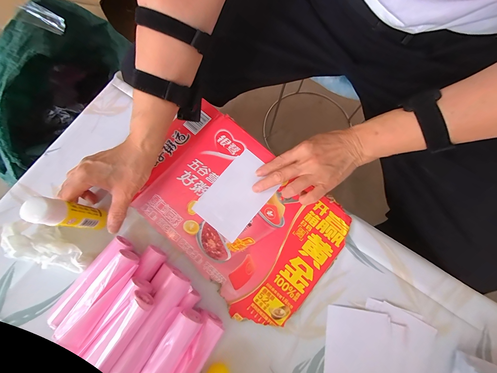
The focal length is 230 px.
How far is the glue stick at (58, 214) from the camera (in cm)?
27.4
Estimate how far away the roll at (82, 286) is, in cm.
30.3
